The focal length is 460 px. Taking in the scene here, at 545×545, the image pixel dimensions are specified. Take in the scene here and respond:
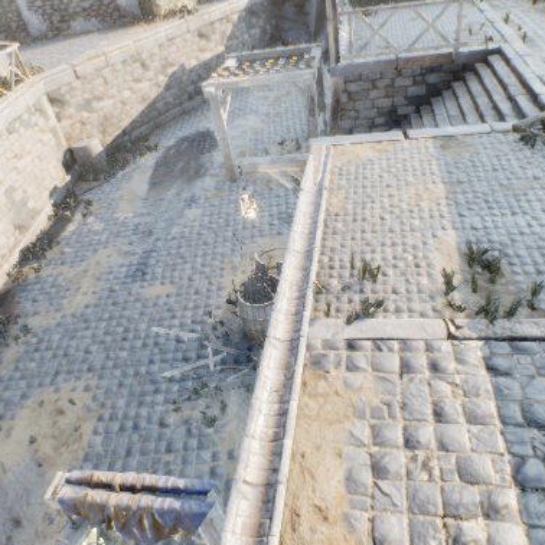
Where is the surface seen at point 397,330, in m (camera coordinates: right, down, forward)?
(1.24, 0.59, 4.57)

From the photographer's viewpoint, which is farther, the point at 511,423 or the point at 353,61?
the point at 353,61

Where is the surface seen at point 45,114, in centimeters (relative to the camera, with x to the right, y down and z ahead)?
(-766, -531, 1574)

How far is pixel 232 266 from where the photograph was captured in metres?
11.4

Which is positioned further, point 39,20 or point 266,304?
point 39,20

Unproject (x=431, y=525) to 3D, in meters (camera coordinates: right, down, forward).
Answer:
(1.10, 1.75, 3.16)

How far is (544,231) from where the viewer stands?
547 centimetres

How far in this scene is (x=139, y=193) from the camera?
15.4 metres

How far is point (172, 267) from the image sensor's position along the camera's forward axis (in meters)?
11.8

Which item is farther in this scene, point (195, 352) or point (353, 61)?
point (353, 61)

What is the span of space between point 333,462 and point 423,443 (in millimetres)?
726

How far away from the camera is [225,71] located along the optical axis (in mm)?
13992

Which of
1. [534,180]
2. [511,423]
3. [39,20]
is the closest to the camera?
[511,423]

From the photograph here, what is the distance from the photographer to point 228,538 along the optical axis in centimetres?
323

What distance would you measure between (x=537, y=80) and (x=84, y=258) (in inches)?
453

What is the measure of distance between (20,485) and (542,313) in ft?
26.6

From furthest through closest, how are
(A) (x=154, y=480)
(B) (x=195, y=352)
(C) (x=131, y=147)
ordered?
(C) (x=131, y=147) → (B) (x=195, y=352) → (A) (x=154, y=480)

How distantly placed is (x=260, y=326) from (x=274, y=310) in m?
3.78

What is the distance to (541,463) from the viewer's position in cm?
336

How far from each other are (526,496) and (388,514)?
0.97m

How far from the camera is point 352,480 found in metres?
3.49

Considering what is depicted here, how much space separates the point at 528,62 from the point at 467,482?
9.57 metres

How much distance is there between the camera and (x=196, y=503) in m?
3.78
